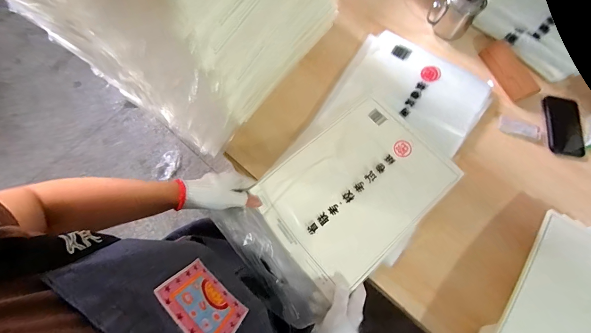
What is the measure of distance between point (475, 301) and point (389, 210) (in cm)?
23.3

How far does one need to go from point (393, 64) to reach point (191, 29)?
53.3 centimetres

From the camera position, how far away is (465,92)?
675 millimetres

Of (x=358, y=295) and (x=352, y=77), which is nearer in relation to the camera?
(x=358, y=295)

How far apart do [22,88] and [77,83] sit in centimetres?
31.1

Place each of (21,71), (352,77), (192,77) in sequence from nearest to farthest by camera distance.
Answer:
(192,77), (352,77), (21,71)

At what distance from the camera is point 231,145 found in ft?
2.059

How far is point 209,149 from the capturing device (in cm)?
56.7

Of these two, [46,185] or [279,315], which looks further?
[279,315]

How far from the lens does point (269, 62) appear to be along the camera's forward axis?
1.919 feet

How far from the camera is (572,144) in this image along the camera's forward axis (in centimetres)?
67.5

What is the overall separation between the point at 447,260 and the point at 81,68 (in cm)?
189.3

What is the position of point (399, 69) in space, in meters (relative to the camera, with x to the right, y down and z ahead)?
(0.247, -0.230, 0.697)

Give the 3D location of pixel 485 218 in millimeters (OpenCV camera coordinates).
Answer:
(387, 106, 598)

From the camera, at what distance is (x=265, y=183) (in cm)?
53.3

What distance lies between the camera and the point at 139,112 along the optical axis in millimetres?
1536

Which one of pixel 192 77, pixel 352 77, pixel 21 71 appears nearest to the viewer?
pixel 192 77

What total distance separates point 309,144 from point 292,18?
243mm

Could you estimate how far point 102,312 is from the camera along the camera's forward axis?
20.7 cm

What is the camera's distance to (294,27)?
59.3 centimetres

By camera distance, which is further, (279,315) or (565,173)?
(565,173)

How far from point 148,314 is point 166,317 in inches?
0.71

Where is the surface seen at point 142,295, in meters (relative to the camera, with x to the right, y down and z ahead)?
(-0.126, 0.106, 0.242)
